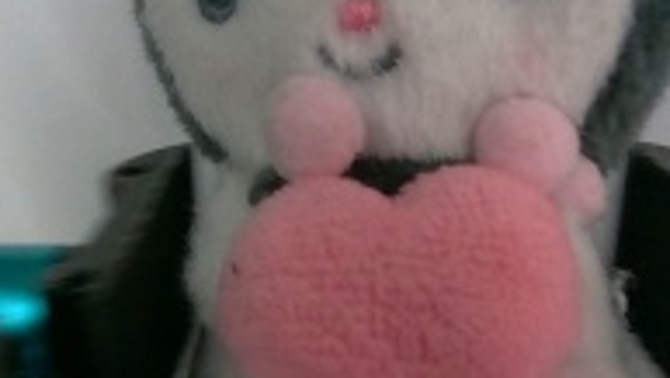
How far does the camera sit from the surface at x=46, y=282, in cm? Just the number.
7.1
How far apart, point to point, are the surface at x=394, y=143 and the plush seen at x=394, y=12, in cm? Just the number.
1.2
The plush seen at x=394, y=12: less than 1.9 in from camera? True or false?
False
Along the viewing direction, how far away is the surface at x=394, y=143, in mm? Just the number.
72
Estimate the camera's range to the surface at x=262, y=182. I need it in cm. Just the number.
7.8
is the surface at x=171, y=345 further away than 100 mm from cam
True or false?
False
